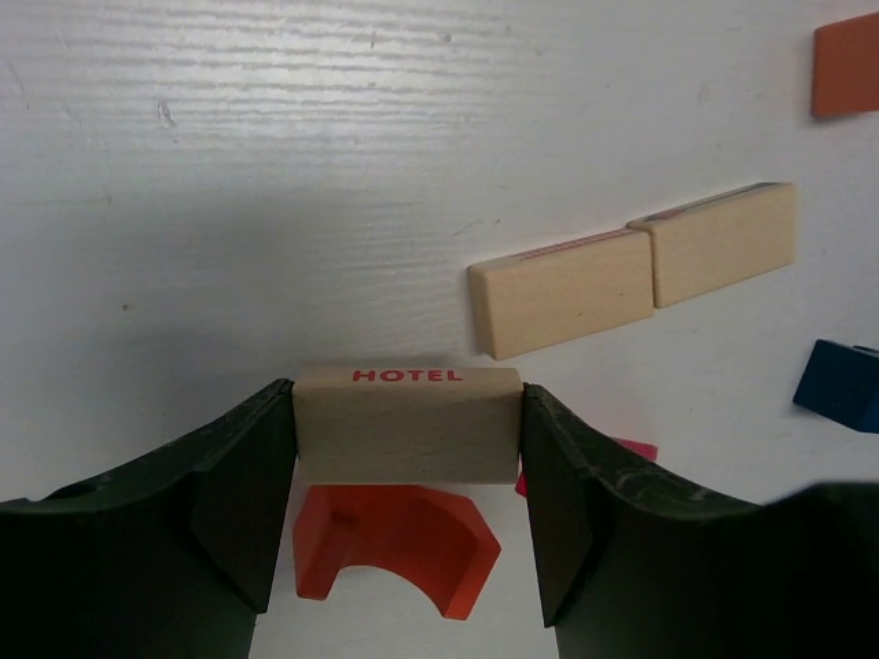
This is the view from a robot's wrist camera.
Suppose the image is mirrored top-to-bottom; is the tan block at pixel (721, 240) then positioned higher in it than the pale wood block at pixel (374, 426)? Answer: no
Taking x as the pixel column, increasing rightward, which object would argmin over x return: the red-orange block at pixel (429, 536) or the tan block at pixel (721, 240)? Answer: the red-orange block
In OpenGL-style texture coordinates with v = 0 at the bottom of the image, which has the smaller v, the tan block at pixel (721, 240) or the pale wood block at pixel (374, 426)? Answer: the pale wood block
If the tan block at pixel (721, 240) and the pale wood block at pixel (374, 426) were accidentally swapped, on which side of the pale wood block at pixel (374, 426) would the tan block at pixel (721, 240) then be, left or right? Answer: left
